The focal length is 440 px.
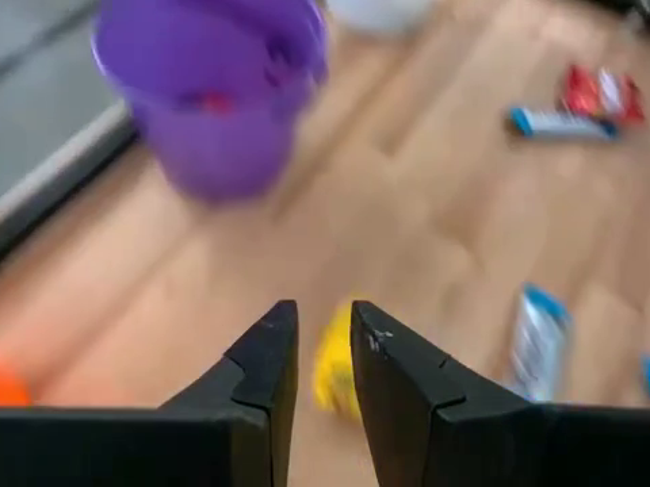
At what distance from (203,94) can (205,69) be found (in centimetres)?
2.0

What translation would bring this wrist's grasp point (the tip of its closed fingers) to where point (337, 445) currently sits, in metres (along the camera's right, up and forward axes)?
(0.007, -0.105, 0.161)

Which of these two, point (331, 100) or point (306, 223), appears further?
point (331, 100)

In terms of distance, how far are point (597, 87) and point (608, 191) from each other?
10.8 centimetres

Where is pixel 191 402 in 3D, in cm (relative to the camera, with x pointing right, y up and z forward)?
(-1.8, -2.2, 5.8)

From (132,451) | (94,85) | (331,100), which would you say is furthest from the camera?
(94,85)

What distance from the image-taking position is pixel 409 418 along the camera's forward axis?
0.07 meters

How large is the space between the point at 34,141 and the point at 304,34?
149.5 centimetres

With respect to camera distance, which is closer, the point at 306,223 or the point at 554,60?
the point at 306,223

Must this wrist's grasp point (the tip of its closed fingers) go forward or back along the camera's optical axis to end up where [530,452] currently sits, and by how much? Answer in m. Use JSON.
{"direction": "back", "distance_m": 0.068}

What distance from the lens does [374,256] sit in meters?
0.34

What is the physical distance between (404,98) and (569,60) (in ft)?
0.63

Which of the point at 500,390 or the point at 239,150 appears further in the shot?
the point at 239,150

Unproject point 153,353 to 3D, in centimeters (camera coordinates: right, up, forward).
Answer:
(-11.5, -7.4, 28.3)

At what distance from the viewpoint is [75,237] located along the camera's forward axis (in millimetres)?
315

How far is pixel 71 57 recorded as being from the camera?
162.2cm

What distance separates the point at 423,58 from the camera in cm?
45.0

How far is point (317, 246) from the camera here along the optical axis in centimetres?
33.5

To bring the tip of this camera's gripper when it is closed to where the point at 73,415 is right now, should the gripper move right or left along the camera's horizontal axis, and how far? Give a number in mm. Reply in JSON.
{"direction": "left", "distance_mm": 20}

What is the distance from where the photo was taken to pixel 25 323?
0.28 metres

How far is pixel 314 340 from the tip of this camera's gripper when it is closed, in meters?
0.20

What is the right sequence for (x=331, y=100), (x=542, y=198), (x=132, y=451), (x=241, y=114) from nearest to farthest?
(x=132, y=451)
(x=241, y=114)
(x=542, y=198)
(x=331, y=100)

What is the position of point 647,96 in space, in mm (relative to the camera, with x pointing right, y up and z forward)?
(315, 144, 455)

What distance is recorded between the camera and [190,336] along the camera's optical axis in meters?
0.29

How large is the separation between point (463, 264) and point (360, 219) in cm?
8.5

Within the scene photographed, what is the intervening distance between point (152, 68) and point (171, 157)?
8.1 cm

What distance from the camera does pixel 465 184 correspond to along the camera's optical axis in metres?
0.38
